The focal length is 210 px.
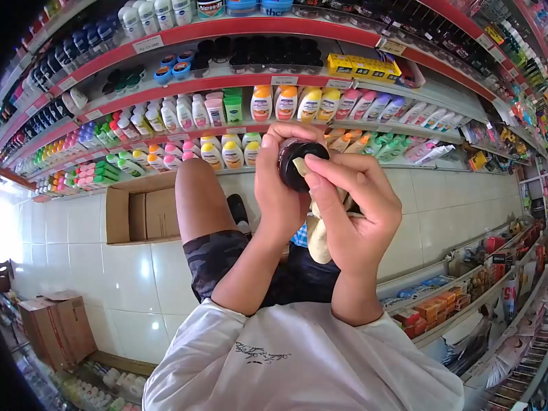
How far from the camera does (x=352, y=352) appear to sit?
0.788 ft

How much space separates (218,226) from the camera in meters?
0.435

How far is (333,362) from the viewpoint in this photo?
0.689ft

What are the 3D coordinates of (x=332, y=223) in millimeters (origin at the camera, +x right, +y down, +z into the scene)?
(48, 15, 169)

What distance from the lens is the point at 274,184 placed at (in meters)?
0.190

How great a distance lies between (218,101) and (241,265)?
502mm

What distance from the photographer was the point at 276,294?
420 millimetres

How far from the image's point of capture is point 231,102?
1.931 feet

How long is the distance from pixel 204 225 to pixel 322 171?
33.0cm

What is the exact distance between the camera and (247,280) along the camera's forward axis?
286 millimetres

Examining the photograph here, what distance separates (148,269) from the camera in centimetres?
205.0

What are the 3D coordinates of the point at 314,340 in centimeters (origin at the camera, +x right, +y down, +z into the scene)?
(5.3, 19.5, 25.4)

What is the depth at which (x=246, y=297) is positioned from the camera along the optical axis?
0.976ft

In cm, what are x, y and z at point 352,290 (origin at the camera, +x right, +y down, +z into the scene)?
(9.5, 10.5, 22.9)
